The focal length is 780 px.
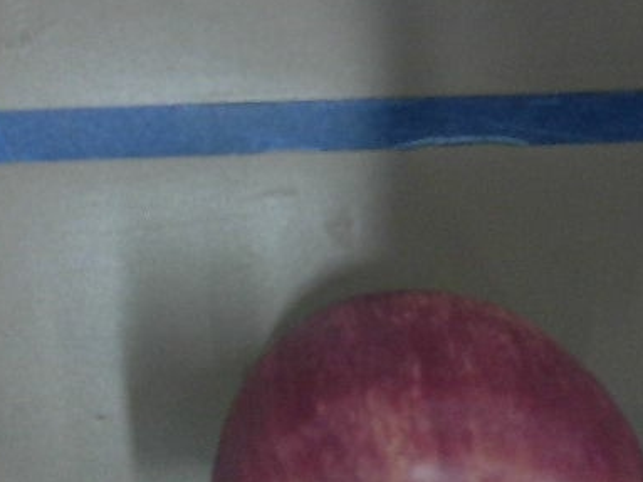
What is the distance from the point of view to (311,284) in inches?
6.21

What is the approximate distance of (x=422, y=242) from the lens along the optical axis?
156 mm

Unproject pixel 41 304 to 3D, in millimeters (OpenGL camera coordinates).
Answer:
(-56, -13, -159)

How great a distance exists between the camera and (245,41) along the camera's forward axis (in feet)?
0.485

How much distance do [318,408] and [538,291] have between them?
6.6 centimetres

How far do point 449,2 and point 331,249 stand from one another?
5.2 cm

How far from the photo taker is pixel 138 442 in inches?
6.50

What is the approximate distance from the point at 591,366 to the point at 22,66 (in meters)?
0.128

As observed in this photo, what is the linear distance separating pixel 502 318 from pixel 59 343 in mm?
89

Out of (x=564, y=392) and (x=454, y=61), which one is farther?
(x=454, y=61)

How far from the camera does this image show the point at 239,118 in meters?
0.151

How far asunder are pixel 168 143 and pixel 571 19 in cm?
8.1

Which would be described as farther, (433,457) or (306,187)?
(306,187)

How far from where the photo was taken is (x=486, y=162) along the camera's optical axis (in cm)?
15.2

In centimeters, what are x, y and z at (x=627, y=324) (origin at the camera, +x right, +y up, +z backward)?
(6.4, -1.8, -15.9)

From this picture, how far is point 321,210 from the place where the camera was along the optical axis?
0.155 meters

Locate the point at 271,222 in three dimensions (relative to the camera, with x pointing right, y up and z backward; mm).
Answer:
(-10, 4, -155)

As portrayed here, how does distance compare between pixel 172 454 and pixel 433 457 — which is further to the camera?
pixel 172 454

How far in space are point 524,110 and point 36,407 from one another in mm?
116

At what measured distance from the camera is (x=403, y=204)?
0.506 ft

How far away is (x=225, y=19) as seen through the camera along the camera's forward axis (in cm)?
14.7
